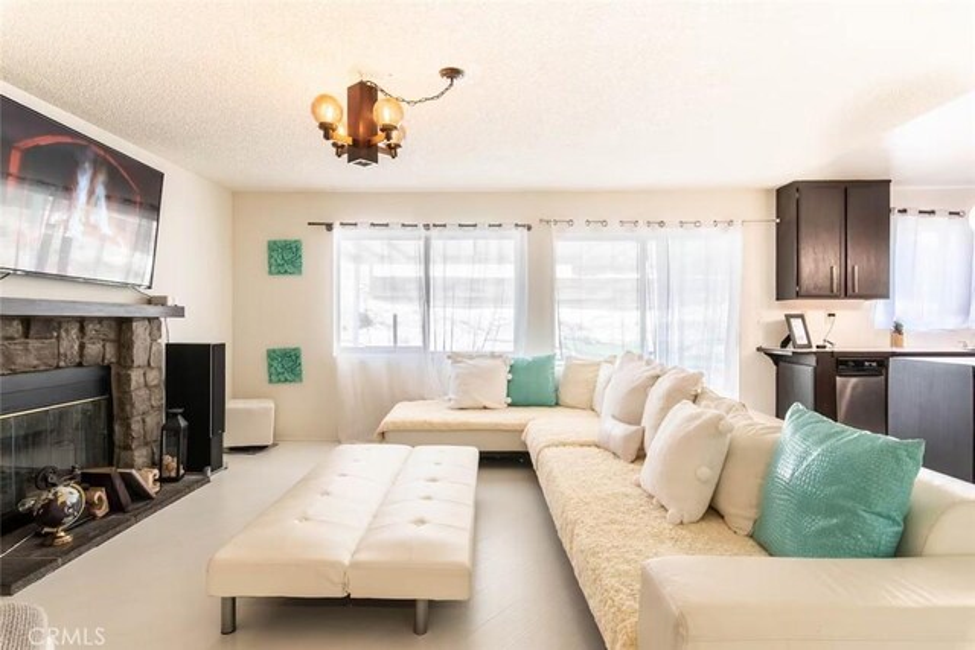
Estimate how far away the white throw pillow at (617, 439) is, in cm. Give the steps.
Edges: (597, 432), (641, 446)
True span ~ 25.3 cm
Span in pixels = sqrt((641 - 597)**2 + (446 - 432)**2) = 46 px
Focal length ~ 550 px
Depth = focal length * true span / span in pixels = 550 * 25.3 / 46 = 302.5 cm
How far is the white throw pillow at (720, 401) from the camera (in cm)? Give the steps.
Edges: (698, 393), (746, 414)
True span ~ 24.6 cm
Span in pixels = sqrt((746 - 698)**2 + (414 - 393)**2) = 52 px
Depth = focal length * true span / span in pixels = 550 * 24.6 / 52 = 260.2 cm
